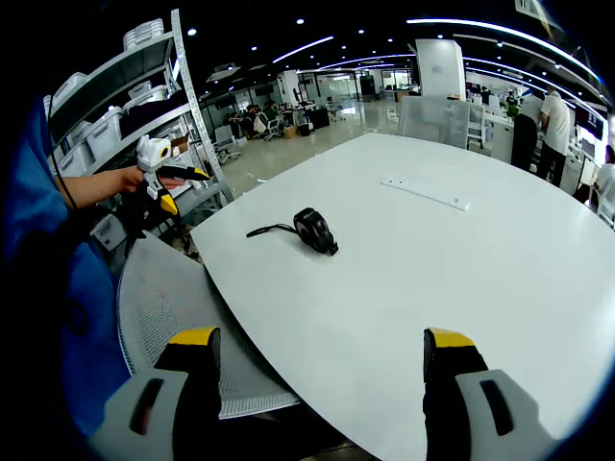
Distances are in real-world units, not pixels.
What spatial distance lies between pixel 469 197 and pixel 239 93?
6755mm

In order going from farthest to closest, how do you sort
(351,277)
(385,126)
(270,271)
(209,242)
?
(385,126), (209,242), (270,271), (351,277)

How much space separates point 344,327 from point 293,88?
6157mm

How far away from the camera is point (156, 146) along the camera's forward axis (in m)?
0.30

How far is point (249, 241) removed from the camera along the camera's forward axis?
537 mm

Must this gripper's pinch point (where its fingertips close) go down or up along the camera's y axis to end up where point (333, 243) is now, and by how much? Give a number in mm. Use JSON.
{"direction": "up", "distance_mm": 44}

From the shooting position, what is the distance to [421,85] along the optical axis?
389.9cm

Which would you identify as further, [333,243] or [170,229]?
[170,229]

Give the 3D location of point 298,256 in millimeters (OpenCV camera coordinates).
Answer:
(-39, 48, 457)

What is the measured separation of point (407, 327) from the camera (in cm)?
28.2

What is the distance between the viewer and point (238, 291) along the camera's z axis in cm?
41.1

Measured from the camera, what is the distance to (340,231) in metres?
0.49

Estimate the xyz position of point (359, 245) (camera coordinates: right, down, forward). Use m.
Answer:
(0.097, 0.022, 0.443)

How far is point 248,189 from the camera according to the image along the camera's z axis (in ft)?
8.88

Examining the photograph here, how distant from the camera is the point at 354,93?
514.9 cm

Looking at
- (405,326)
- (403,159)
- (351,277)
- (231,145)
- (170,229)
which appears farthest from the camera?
(231,145)

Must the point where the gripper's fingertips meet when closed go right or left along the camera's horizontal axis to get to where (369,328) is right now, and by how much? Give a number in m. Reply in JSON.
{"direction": "right", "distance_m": 0.082}

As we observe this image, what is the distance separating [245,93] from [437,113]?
20.539ft

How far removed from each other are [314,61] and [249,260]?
6.95 m

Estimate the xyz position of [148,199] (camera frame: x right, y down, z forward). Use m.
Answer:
(-0.370, -0.080, 0.333)

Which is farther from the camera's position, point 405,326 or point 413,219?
point 413,219

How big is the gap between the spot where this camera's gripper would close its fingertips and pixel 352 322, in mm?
213

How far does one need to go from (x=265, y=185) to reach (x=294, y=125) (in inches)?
173.94

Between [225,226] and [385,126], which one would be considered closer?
[225,226]

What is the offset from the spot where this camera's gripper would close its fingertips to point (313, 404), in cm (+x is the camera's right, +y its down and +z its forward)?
(-0.7, 18.1, 9.3)

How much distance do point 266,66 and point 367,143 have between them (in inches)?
242.01

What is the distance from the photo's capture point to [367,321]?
1.012 ft
